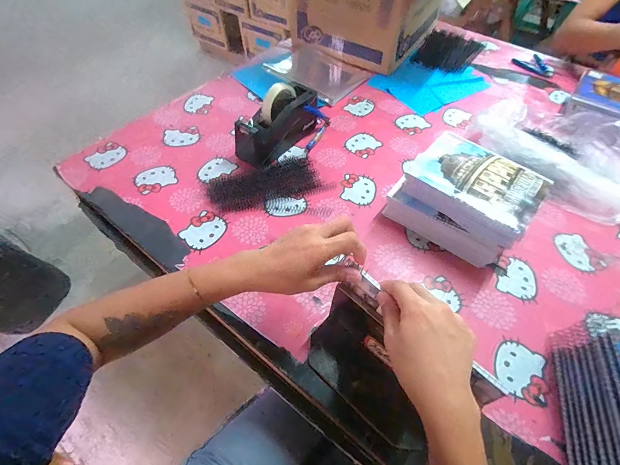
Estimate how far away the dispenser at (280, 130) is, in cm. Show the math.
Opposite edges: (235, 154), (316, 93)
Actual size ≈ 21.8 cm
Size in pixels = √((316 − 235)² + (154 − 93)²) = 101 px
Focal length ≈ 320 px
Distance = focal length × actual size / size in pixels = 320 × 21.8 / 101 = 69.1 cm
